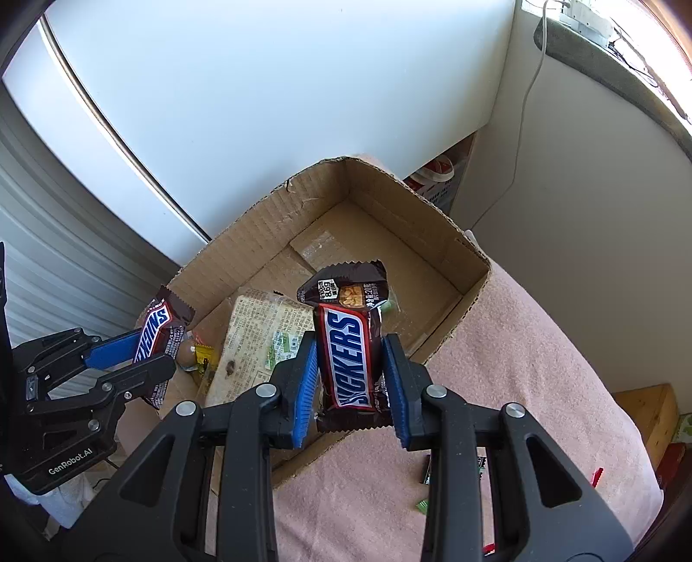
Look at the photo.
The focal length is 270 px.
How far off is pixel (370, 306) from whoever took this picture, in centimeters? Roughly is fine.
I'd estimate 11 centimeters.
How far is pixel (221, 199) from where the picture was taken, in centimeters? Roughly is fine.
23 centimeters, roughly.
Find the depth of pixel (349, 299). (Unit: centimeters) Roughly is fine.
The depth is 11 centimeters.
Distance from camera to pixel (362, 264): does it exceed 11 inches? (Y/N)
N
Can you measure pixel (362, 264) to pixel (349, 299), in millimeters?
I'd say 17 millimeters.
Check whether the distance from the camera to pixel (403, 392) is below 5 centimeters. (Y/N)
N
